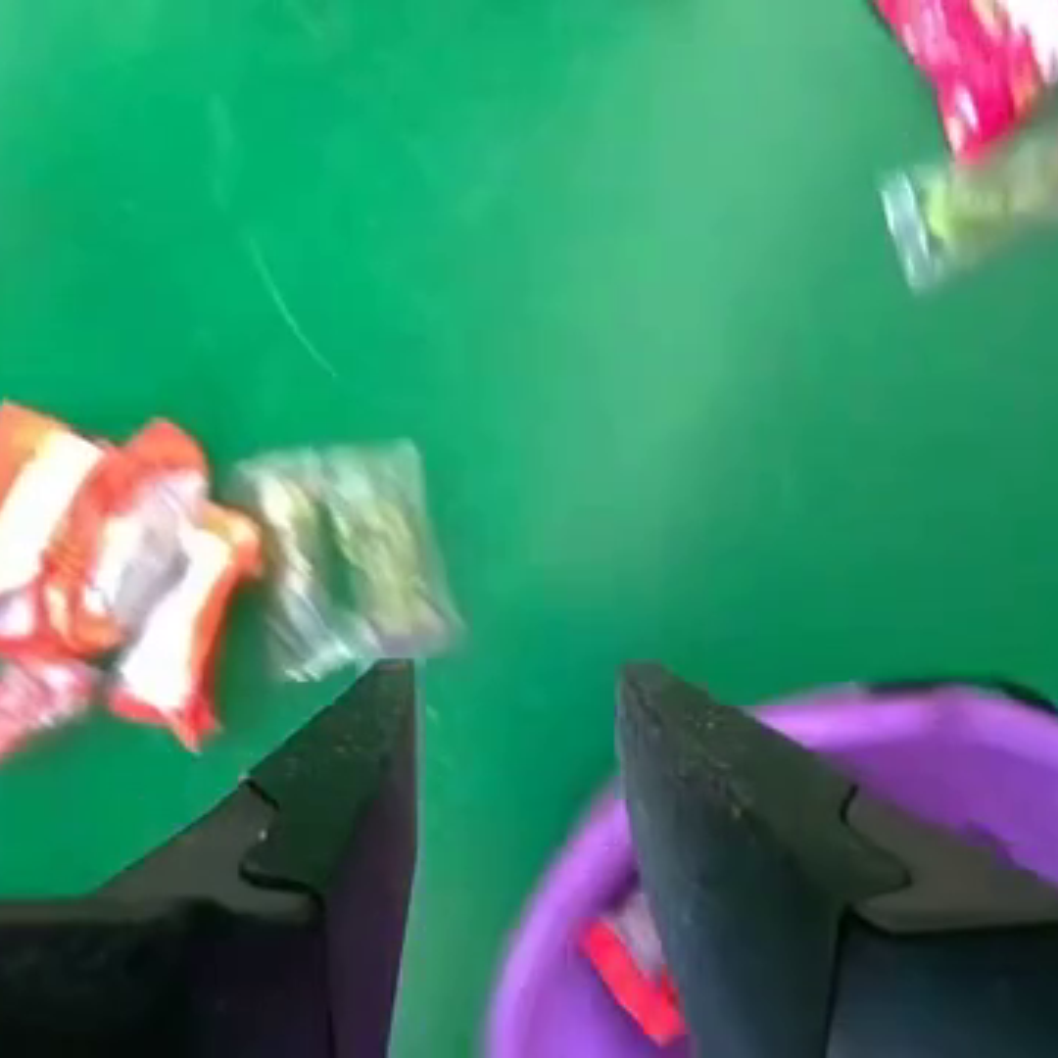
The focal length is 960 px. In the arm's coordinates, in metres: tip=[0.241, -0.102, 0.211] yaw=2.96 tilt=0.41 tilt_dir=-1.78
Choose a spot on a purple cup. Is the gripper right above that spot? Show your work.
Purple cup: at (1050, 800)
Spot straight below the gripper: (460, 630)
Offset right in the image ≈ 0.120 m
Offset up in the image ≈ -0.031 m
Image right, in the arm's axes = (cos(yaw), sin(yaw)) = (cos(2.96), sin(2.96)) = (-0.984, 0.181)
Image up, in the arm's axes = (-sin(yaw), cos(yaw)) = (-0.181, -0.984)
Move = offset right · image right + offset up · image up = 0.120 · (-0.984, 0.181) + (-0.031) · (-0.181, -0.984) = (-0.112, 0.052) m
New position = tip + move = (0.241, -0.102) + (-0.112, 0.052) = (0.129, -0.050) m
Distance to move = √((-0.112)² + 0.052²) = 0.123 m
Lined up (within 0.02 m)? 0.123 ≥ 0.02, so no
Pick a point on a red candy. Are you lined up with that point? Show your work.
Red candy: at (633, 971)
Spot straight below the gripper: (460, 630)
Offset right in the image ≈ 0.052 m
Offset up in the image ≈ -0.103 m
Image right, in the arm's axes = (cos(yaw), sin(yaw)) = (cos(2.96), sin(2.96)) = (-0.984, 0.181)
Image up, in the arm's axes = (-sin(yaw), cos(yaw)) = (-0.181, -0.984)
Move = offset right · image right + offset up · image up = 0.052 · (-0.984, 0.181) + (-0.103) · (-0.181, -0.984) = (-0.033, 0.111) m
New position = tip + move = (0.241, -0.102) + (-0.033, 0.111) = (0.208, 0.009) m
Distance to move = √((-0.033)² + 0.111²) = 0.116 m
Lined up (within 0.02 m)? 0.116 ≥ 0.02, so no
